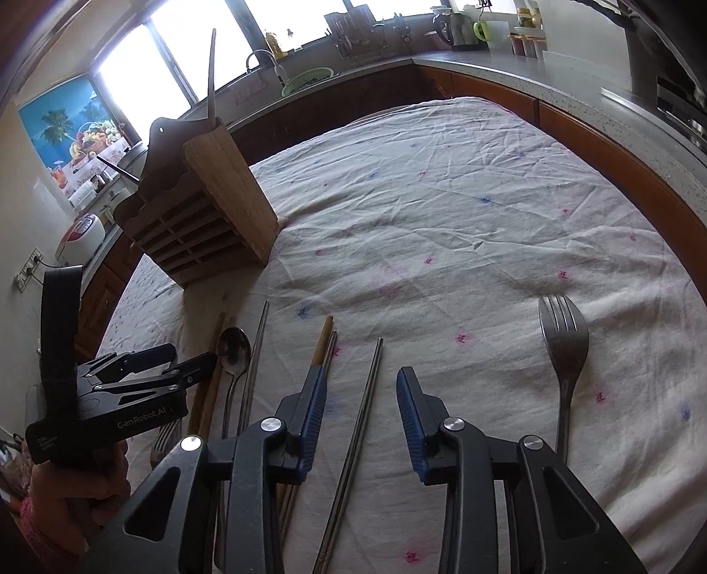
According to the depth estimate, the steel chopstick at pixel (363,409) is 13.8 cm from the camera.
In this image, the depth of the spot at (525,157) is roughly 21.7 cm.
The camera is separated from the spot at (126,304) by 35.9 cm.
